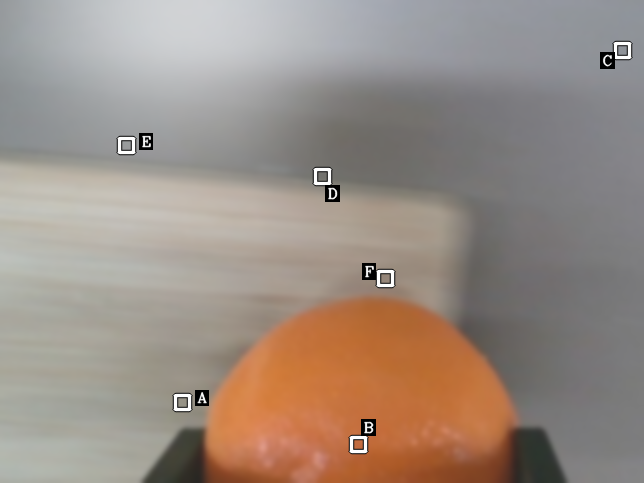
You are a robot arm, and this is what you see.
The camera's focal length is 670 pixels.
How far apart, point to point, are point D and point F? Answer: The estimated distance from point F to point D is 3.8 cm.
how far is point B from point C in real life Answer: Between point C and point B, the distance is 14.7 cm.
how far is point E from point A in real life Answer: The segment joining point A and point E has a length of 8.4 cm.
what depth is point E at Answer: The image puts point E at a depth of 21.4 cm.
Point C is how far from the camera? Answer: From where the picture was taken, point C is about 19.7 cm away.
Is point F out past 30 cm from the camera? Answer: no
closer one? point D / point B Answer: From the camera's viewpoint, the closer of point D and point B is point B.
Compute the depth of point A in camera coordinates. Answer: The depth of point A is 22.6 cm.
